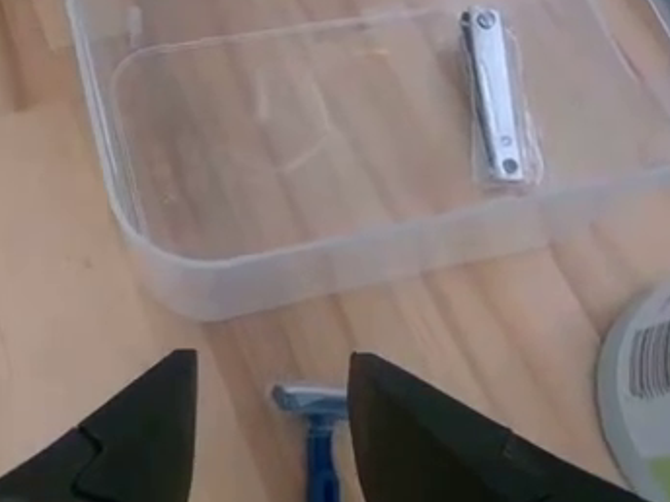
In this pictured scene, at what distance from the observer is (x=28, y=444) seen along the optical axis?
19.7cm

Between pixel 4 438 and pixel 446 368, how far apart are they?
159 millimetres

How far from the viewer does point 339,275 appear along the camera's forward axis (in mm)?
245

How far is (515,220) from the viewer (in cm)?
26.9

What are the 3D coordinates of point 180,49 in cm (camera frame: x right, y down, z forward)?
(-6.7, -8.7, 26.7)

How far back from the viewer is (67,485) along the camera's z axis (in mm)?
58

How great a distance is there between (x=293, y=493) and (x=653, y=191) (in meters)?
0.202

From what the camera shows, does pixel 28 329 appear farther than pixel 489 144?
No

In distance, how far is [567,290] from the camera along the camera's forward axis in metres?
0.270

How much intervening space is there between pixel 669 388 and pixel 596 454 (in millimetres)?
46

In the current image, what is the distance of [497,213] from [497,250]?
0.015 meters

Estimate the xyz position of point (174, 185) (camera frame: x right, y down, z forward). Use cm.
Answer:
(-6.3, -2.6, 24.4)

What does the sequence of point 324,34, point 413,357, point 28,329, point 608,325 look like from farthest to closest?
1. point 324,34
2. point 608,325
3. point 413,357
4. point 28,329

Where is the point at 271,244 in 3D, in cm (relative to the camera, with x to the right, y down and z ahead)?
(-2.5, -0.3, 24.6)

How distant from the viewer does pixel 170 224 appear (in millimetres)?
238

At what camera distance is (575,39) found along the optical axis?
322mm

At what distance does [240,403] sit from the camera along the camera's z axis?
221 millimetres

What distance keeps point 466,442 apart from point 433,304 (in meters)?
0.180

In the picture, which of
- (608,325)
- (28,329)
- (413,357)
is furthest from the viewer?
(608,325)

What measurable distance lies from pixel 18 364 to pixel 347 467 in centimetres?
12.0

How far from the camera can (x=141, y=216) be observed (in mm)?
236

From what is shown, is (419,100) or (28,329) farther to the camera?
(419,100)

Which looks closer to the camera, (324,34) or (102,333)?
(102,333)
